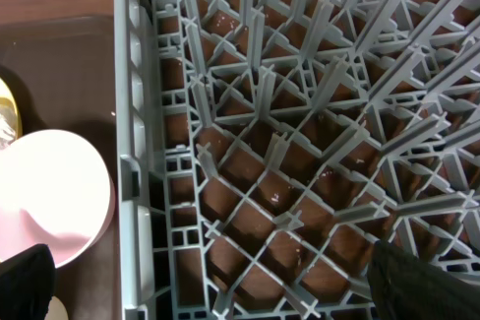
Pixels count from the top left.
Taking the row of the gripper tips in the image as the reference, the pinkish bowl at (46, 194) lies above it.
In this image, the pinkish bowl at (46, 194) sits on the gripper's left.
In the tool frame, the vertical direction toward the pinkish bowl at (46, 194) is down.
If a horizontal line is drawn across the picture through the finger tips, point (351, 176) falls above it.
